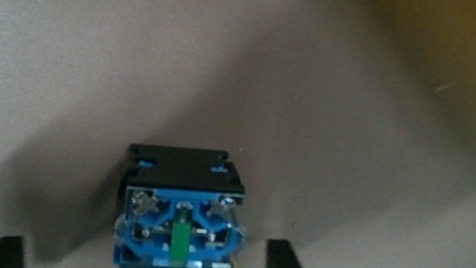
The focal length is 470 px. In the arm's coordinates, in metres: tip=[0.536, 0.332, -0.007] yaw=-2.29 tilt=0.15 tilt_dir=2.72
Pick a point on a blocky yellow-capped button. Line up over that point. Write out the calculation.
Blocky yellow-capped button: at (178, 246)
Going straight down, the gripper lands at: (150, 255)
Offset right in the image ≈ 0.009 m
Offset up in the image ≈ 0.024 m
Image right, in the arm's axes = (cos(yaw), sin(yaw)) = (cos(-2.29), sin(-2.29)) = (-0.659, -0.752)
Image up, in the arm's axes = (-sin(yaw), cos(yaw)) = (0.752, -0.659)
Move = offset right × image right + offset up × image up = 0.009 × (-0.659, -0.752) + 0.024 × (0.752, -0.659) = (0.012, -0.023) m
Target = tip + move = (0.536, 0.332) + (0.012, -0.023) = (0.548, 0.309) m
Distance to move = √(0.012² + (-0.023)²) = 0.026 m
Lined up already (within 0.02 m)? 0.026 ≥ 0.02, so no
